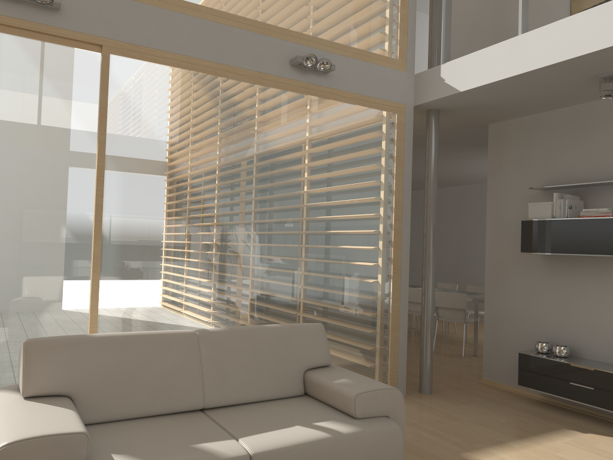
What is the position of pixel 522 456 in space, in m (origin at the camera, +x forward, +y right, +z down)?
(3.54, 1.44, 1.51)

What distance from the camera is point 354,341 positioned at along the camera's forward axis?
4616 millimetres

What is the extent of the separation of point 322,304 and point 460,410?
1.49 meters

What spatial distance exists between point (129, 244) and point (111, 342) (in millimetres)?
997

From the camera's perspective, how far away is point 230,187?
13.2ft

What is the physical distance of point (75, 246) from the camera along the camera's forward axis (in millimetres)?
3481

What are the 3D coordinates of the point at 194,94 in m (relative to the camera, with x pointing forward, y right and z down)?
(3.89, -0.82, -0.99)

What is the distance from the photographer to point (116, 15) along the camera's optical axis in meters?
3.60

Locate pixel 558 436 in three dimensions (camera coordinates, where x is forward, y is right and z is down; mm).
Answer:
(3953, 1875, 1536)

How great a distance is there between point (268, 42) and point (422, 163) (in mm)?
4567

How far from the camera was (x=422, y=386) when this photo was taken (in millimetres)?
4996

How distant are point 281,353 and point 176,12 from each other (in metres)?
2.51

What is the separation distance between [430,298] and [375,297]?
62 cm

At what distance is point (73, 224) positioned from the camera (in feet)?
11.4

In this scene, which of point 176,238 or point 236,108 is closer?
point 176,238

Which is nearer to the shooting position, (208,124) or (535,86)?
(208,124)

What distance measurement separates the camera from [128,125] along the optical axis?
3.64 m

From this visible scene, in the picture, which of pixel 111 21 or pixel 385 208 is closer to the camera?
pixel 111 21

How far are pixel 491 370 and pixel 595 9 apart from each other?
11.4ft

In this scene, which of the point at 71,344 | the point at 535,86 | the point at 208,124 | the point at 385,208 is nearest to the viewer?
the point at 71,344

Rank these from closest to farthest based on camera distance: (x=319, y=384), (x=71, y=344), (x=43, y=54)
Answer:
(x=71, y=344) → (x=319, y=384) → (x=43, y=54)

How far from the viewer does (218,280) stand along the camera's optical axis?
3.97m

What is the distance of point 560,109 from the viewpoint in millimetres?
4901
